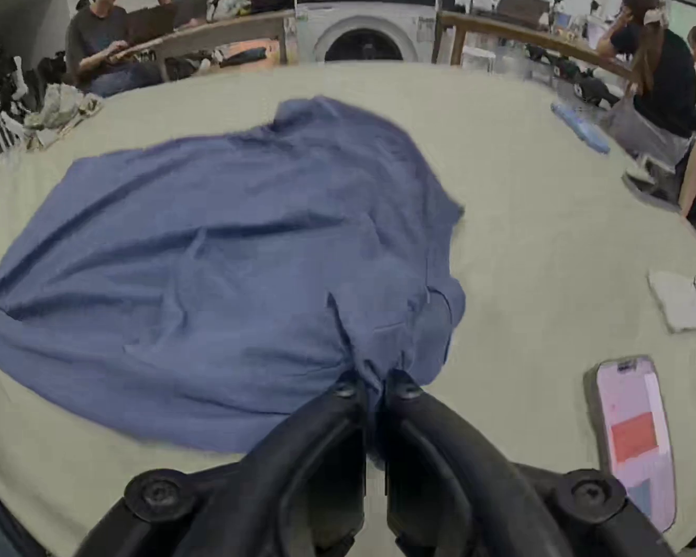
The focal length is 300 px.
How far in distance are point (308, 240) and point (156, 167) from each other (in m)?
0.268

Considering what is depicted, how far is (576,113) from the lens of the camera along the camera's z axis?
1.709 feet

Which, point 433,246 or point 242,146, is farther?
point 242,146

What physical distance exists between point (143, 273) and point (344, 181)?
225 mm

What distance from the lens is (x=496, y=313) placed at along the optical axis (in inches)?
8.62

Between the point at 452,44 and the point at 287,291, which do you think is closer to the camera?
the point at 287,291

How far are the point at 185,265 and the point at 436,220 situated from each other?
9.34 inches

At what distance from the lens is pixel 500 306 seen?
0.222 meters

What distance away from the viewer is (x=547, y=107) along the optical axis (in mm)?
545

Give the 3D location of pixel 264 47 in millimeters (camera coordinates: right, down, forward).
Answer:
(-584, -1474, 1500)

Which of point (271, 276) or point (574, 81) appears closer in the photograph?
point (271, 276)

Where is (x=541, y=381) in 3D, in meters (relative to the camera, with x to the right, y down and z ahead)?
(0.139, 0.081, 0.182)

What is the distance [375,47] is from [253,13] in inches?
22.93

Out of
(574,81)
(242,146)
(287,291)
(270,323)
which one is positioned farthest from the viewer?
(574,81)

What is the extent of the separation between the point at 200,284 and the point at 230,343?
0.078 meters

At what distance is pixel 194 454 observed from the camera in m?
0.155

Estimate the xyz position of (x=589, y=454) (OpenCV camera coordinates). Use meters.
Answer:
(0.166, 0.134, 0.142)

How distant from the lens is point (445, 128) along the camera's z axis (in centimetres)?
41.7

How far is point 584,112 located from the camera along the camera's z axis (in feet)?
6.932

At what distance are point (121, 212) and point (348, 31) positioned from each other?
3.707ft

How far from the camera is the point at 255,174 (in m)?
0.325

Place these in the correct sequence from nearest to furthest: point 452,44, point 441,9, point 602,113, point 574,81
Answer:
point 441,9 → point 452,44 → point 602,113 → point 574,81

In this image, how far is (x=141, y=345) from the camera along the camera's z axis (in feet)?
0.641
